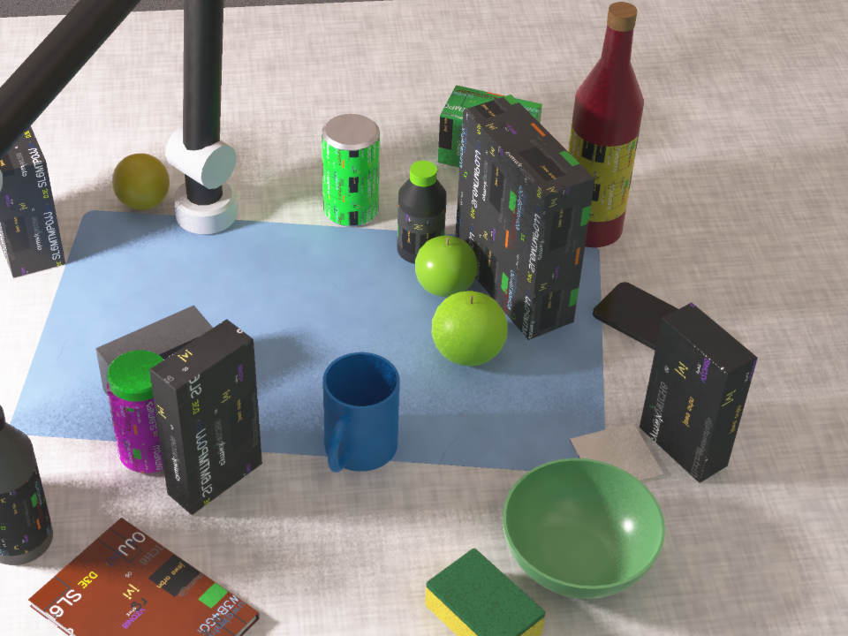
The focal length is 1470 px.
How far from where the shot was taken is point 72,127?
1.856 metres

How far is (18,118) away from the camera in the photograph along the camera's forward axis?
129.5 cm

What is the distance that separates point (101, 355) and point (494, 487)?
0.419 meters

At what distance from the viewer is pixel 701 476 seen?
147.3 cm

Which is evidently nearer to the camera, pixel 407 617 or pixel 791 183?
pixel 407 617

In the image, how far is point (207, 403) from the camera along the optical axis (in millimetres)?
1350

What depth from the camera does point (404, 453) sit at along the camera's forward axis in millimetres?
1495

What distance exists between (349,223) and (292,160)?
0.482ft

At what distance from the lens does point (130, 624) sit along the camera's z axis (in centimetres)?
132.8

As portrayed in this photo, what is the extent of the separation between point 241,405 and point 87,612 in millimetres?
235

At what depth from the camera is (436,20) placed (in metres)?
2.052

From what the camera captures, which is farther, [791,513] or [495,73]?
[495,73]

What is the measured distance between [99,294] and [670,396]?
0.643 metres

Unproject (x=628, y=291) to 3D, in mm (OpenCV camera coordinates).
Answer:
(231, -29, 1663)

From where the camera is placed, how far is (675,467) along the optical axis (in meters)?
1.494

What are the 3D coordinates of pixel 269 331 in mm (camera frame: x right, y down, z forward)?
(-169, 15, 1612)

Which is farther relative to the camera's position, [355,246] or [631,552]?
[355,246]
